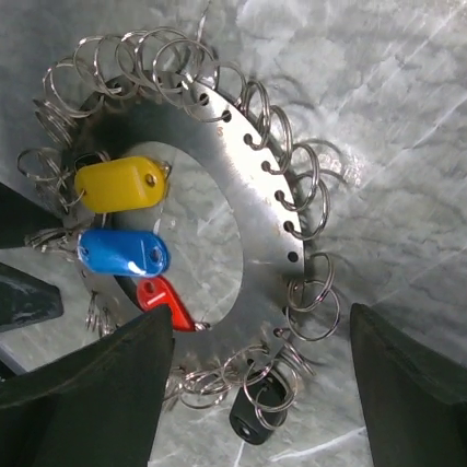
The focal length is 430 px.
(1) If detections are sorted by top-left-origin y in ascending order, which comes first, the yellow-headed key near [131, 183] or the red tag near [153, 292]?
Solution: the yellow-headed key
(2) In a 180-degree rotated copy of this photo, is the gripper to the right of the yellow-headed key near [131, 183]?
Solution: no
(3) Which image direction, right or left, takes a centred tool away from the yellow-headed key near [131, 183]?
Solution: right
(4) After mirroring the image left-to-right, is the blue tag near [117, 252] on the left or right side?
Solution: right
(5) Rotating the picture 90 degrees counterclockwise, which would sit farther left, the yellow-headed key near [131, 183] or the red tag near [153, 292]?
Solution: the yellow-headed key
